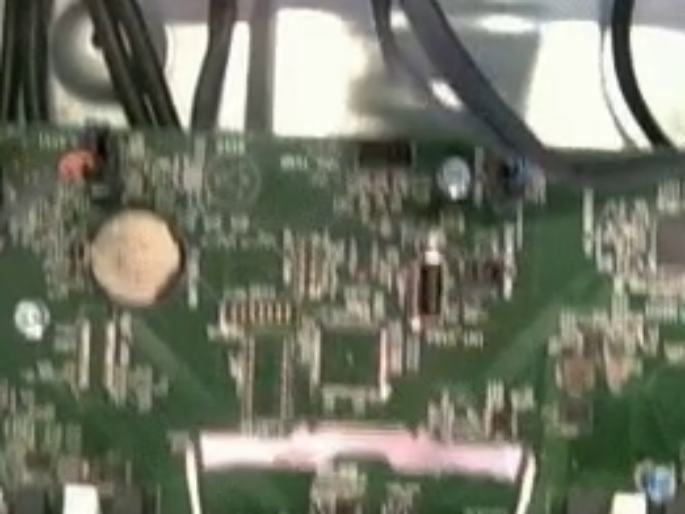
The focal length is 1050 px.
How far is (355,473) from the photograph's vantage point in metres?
0.230

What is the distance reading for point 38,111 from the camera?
0.252m

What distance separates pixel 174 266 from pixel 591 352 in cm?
9.5

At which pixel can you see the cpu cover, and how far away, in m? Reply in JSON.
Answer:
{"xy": [352, 449], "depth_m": 0.229}

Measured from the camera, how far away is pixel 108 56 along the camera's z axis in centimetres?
25.0

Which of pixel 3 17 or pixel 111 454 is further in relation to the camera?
pixel 3 17

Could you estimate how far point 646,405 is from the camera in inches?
9.20

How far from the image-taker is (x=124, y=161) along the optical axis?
0.239m

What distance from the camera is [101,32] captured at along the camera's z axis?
250mm

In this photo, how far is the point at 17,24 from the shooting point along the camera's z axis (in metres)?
0.257

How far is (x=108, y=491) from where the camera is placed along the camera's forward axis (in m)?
0.218

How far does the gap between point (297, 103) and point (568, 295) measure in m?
0.079

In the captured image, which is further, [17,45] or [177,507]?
[17,45]

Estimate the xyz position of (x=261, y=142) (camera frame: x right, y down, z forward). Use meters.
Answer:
(-0.019, -0.026, 0.240)

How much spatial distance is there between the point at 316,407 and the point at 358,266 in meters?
0.033

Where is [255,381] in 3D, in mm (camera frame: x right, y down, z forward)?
(-19, 28, 233)

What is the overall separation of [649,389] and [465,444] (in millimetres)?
44
